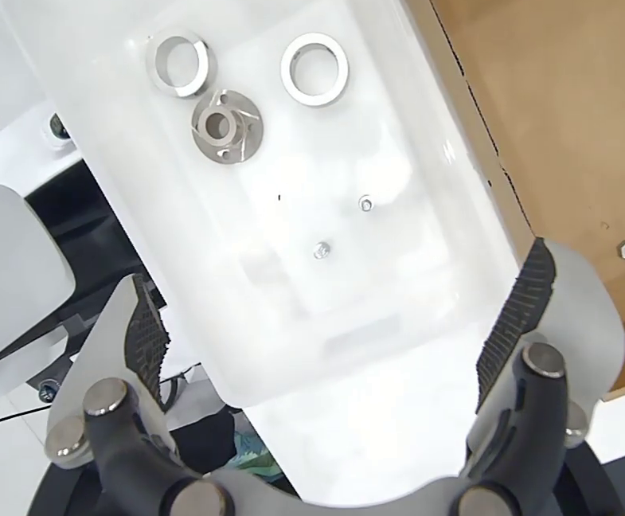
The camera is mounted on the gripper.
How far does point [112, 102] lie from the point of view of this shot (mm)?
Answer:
323 mm
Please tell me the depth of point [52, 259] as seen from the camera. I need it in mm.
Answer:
410 mm
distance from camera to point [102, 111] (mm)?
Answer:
327 mm
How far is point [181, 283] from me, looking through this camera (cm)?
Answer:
35.8 cm
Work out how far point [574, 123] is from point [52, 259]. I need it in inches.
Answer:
19.5 in
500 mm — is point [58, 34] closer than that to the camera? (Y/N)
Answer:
Y
